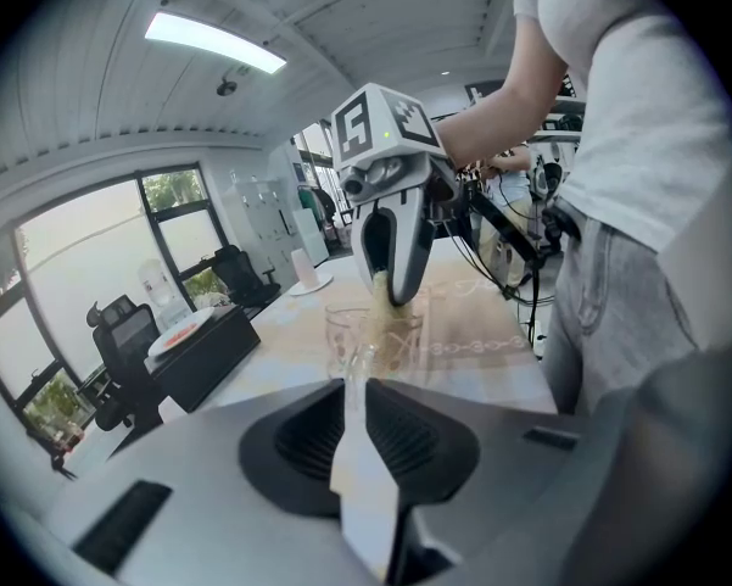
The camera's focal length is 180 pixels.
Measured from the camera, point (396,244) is 6.2 inches away.
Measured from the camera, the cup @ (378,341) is 6.3 inches away.
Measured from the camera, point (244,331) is 12.7 inches away.
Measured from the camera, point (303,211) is 112.3 inches away.
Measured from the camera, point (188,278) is 69.5 inches away.
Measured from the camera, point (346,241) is 140.9 inches away.
